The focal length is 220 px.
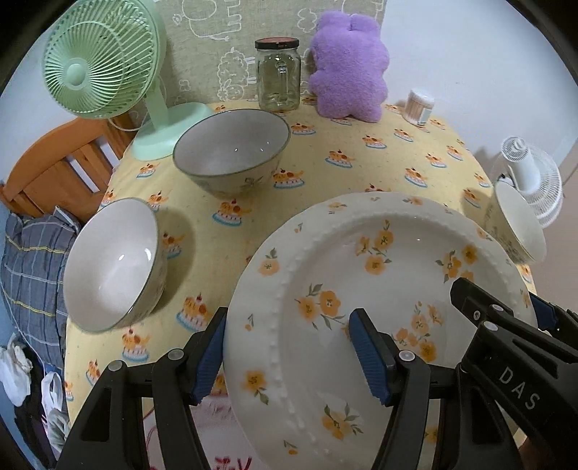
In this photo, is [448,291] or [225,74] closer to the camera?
[448,291]

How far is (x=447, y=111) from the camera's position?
0.377 meters

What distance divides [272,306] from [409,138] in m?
0.386

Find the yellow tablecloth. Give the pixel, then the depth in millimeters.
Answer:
[361, 170], 274 millimeters

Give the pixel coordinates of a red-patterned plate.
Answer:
(228, 463)

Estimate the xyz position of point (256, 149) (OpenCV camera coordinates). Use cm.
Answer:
(-4.2, -12.4, 24.4)

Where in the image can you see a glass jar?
[278, 72]

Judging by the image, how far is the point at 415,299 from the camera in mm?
130

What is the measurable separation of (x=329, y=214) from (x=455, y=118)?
588 mm

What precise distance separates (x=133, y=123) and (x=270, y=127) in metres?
0.418

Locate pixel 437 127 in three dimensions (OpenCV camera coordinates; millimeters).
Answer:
(325, -276, 355)

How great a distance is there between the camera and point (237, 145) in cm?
24.5

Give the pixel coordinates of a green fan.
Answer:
(101, 62)

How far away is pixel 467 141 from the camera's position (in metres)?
0.451

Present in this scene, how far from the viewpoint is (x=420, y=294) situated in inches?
5.17

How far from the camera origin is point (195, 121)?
308 millimetres

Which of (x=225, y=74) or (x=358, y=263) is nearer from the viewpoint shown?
(x=358, y=263)

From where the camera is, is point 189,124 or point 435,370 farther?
point 189,124

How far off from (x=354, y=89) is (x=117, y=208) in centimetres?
36.5

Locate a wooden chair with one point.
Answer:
[54,163]

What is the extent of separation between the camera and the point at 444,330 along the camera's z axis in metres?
0.118

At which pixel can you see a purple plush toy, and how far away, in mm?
(350,72), 257 mm

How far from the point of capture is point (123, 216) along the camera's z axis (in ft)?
0.552
